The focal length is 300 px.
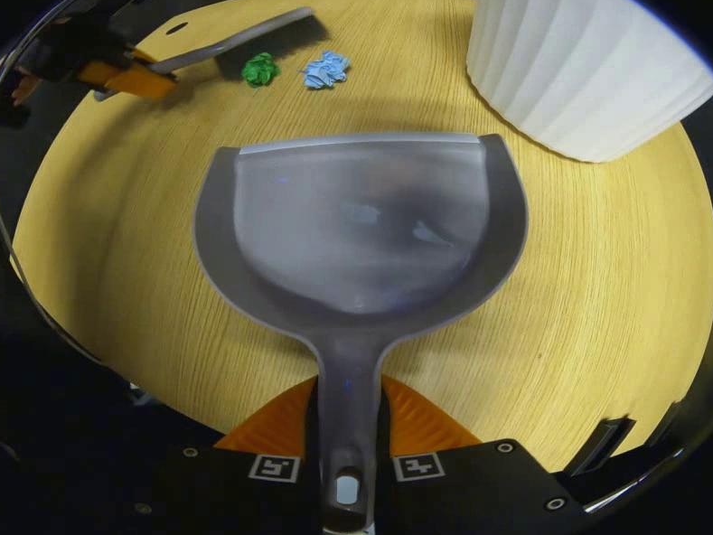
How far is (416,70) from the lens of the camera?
213mm

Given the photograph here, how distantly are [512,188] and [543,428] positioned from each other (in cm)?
20.9

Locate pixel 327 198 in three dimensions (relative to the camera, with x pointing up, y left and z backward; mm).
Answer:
(52, 19, -186)

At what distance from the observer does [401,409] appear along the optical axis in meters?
0.110

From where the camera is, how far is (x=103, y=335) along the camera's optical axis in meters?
0.215

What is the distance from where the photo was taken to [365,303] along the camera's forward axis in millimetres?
178

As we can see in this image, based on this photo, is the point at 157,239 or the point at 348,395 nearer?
the point at 348,395

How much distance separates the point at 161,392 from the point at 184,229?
175 mm

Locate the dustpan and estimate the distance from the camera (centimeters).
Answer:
[358, 221], 18.5 centimeters

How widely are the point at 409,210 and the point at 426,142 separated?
55 millimetres

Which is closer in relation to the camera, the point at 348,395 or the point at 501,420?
the point at 348,395

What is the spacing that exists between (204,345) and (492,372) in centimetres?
21.7

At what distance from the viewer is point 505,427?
16.7 centimetres

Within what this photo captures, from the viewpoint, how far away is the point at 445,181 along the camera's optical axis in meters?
0.179

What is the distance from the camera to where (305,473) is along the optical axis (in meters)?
0.067

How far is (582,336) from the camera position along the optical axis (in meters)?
0.170

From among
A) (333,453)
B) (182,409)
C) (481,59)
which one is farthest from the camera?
(182,409)

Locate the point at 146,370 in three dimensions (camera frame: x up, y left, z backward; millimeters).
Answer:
(-114, 195, -205)
